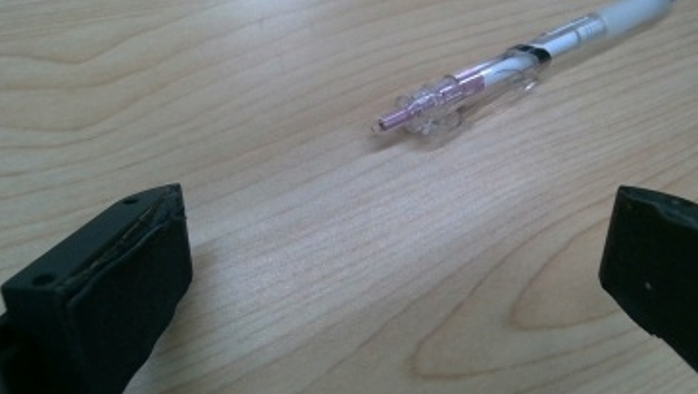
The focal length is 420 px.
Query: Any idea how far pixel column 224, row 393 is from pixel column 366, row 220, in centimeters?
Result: The distance is about 5.3 centimeters.
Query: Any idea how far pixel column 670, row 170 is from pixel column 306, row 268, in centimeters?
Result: The distance is about 11.9 centimeters.
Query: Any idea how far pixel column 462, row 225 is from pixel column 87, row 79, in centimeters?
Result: The distance is about 11.6 centimeters.
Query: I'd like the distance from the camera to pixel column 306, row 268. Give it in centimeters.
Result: Its depth is about 10.4 centimeters.
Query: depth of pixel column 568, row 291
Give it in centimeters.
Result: The camera is 10.9 centimeters from pixel column 568, row 291.
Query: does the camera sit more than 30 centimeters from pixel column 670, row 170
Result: No
